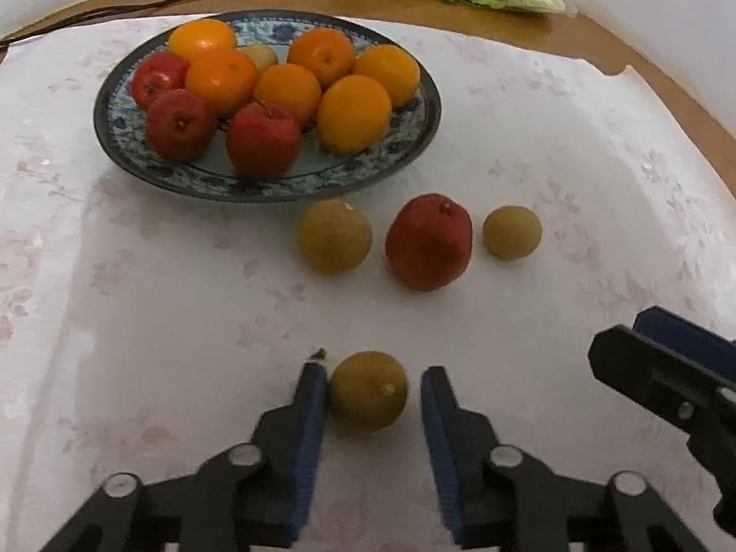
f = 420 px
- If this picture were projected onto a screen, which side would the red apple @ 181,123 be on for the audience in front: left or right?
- Left
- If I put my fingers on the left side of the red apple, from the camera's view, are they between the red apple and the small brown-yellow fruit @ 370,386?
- No
